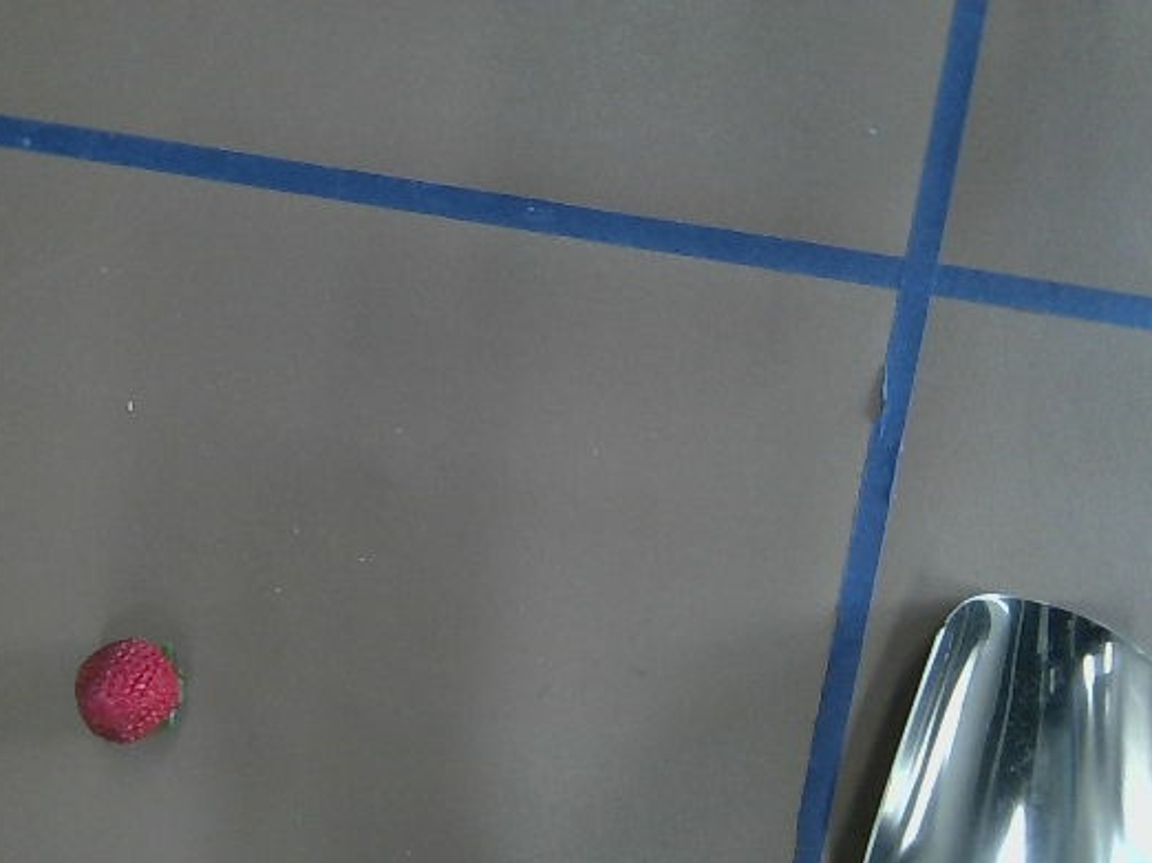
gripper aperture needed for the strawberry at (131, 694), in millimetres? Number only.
31
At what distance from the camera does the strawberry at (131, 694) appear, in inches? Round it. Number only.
12
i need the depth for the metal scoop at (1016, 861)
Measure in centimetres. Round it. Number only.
31
